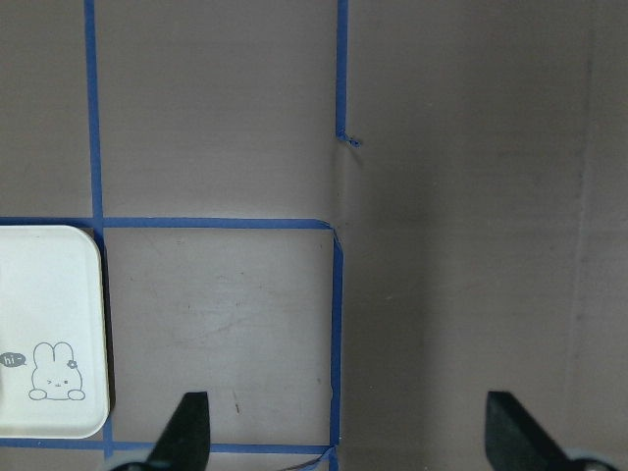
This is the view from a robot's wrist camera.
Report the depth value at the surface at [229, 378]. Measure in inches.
roughly 18.7in
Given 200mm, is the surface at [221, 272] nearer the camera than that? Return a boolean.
false
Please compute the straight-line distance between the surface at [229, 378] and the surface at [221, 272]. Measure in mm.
roughly 113mm
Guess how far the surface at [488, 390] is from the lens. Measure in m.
roughly 0.473m
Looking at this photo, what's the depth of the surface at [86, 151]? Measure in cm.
roughly 44.9cm
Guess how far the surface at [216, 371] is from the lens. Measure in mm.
roughly 474mm
